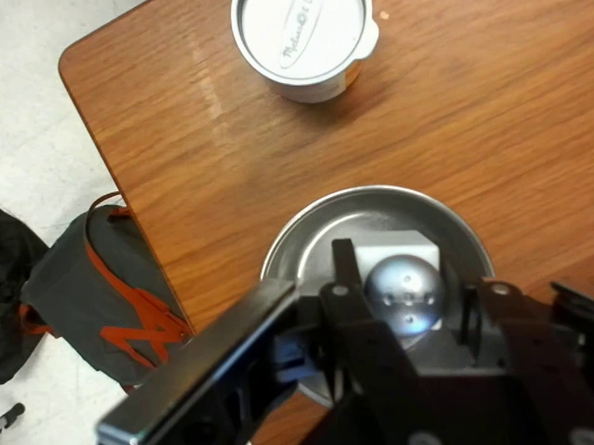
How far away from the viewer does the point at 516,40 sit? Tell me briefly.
From the lens, the point at 516,40 is about 24.7 centimeters away.

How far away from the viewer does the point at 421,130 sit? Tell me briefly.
From the lens, the point at 421,130 is about 25.8 centimeters away.

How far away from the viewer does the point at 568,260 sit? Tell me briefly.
From the lens, the point at 568,260 is about 25.6 centimeters away.

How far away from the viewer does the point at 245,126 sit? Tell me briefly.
From the lens, the point at 245,126 is about 27.0 centimeters away.

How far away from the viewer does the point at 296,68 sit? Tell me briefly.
From the lens, the point at 296,68 is about 21.6 centimeters away.

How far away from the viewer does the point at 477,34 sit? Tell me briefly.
From the lens, the point at 477,34 is about 25.0 centimeters away.

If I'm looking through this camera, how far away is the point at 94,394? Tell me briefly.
The camera sees the point at 94,394 at a depth of 111.2 centimeters.

